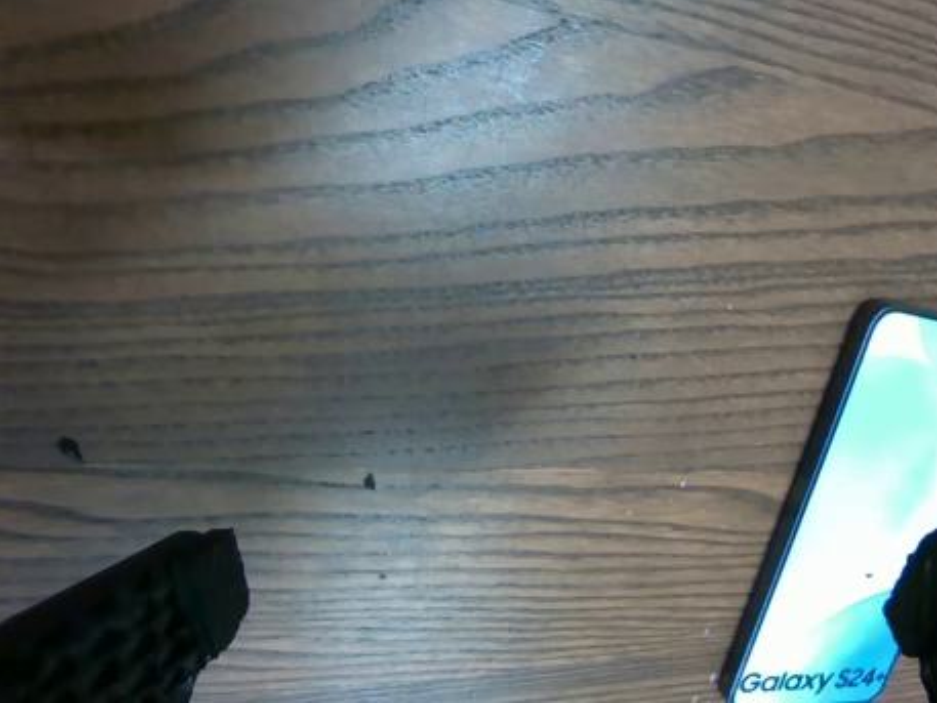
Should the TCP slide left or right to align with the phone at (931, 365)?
Right.
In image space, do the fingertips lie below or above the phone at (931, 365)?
Below.
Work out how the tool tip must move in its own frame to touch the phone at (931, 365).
Right: 12.8 cm / down: 3.3 cm / forward: 12.1 cm.
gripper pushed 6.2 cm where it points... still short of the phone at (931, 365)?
Yes.
